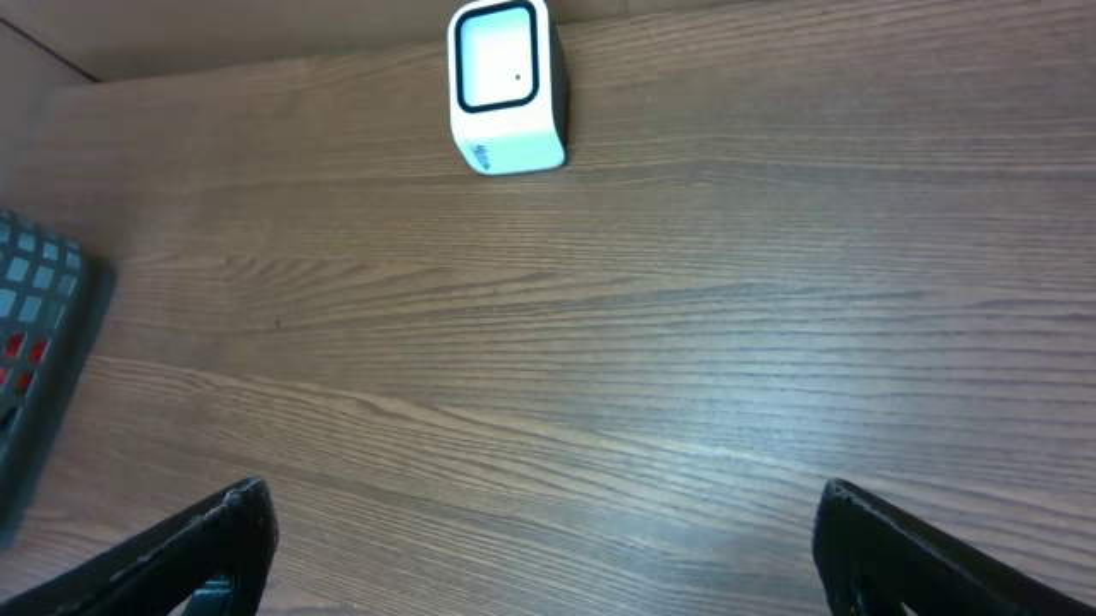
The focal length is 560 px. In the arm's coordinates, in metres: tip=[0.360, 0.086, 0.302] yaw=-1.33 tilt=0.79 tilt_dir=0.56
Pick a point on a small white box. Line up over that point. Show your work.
Small white box: at (507, 69)
Spot straight below the gripper: (686, 490)
Gap right in the picture ~ -0.111 m
Gap up in the picture ~ 0.321 m
Picture right, in the arm's axes = (cos(yaw), sin(yaw)) = (cos(-1.33), sin(-1.33)) = (0.238, -0.971)
Picture up, in the arm's axes = (-sin(yaw), cos(yaw)) = (0.971, 0.238)
Move = gap right * picture right + gap up * picture up = -0.111 * (0.238, -0.971) + 0.321 * (0.971, 0.238) = (0.285, 0.184) m
New position = tip + move = (0.360, 0.086) + (0.285, 0.184) = (0.645, 0.270) m
Distance to move = sqrt(0.285**2 + 0.184**2) = 0.339 m
Lined up already (within 0.02 m)? 0.339 >= 0.02, so no
